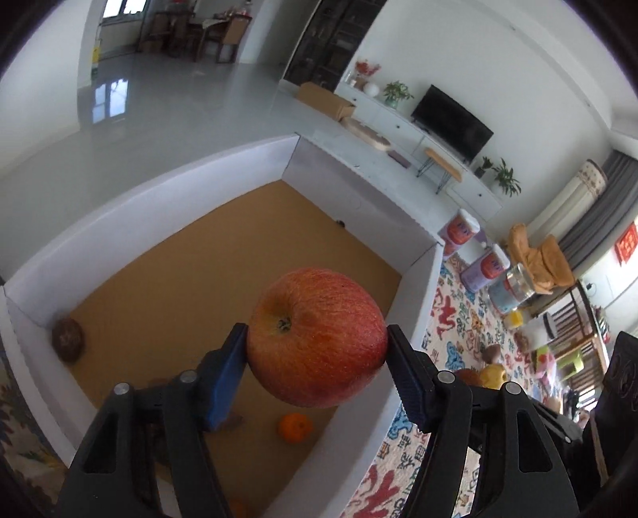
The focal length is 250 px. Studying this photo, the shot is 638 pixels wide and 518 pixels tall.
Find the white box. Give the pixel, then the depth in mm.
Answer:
(379, 399), 184 mm

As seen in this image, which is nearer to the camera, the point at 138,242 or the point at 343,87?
the point at 138,242

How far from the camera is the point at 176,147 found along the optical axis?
3.938 ft

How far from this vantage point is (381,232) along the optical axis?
0.392 meters

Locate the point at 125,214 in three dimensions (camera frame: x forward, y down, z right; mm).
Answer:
(177, -47, -178)

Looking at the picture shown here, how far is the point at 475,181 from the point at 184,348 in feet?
9.521

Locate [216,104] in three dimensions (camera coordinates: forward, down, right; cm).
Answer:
(169.9, -139.8, -86.7)

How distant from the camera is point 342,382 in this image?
7.8cm

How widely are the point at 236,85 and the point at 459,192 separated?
9.171 ft

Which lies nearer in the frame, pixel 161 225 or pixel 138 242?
pixel 138 242

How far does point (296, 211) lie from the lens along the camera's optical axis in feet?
1.315

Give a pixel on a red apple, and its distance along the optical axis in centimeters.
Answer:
(317,339), 7.7 centimeters

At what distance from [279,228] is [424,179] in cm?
252.9

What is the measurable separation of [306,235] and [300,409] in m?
0.250

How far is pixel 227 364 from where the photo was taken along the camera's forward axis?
7.7 cm

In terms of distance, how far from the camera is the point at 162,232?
0.255m

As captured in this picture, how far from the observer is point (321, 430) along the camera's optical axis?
220 mm

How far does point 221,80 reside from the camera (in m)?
2.107

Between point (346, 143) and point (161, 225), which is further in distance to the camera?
point (346, 143)

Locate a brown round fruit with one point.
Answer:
(68,339)
